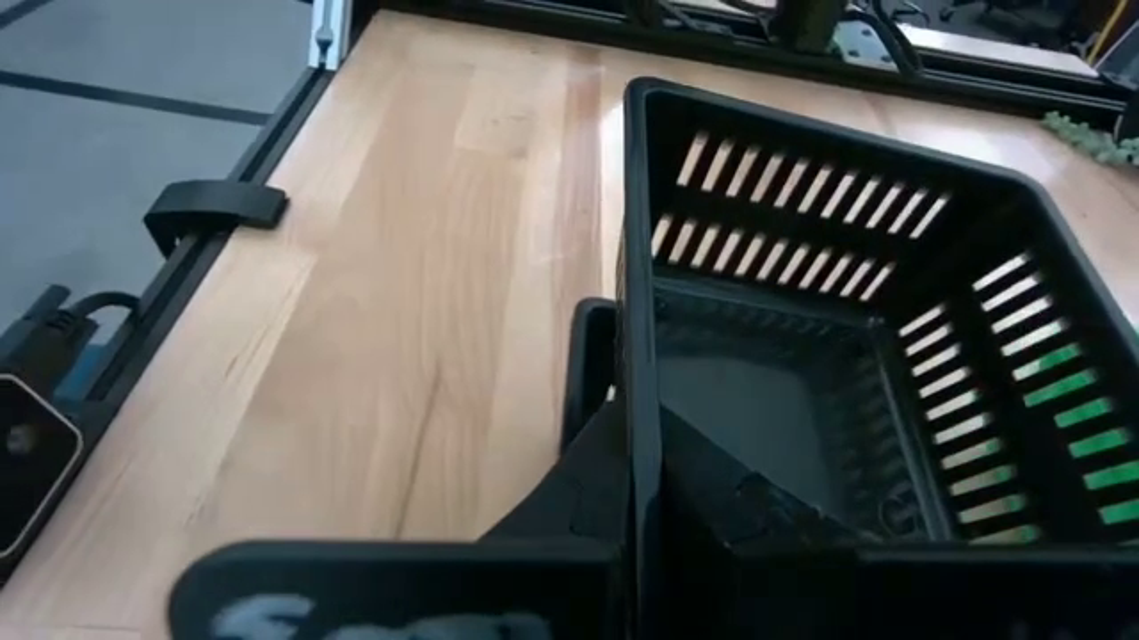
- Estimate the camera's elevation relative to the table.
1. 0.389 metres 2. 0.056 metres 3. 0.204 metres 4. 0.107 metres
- 3
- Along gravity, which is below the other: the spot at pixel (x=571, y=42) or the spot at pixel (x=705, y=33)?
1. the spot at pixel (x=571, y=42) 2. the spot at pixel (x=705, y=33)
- 1
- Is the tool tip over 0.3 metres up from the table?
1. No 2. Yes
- 1
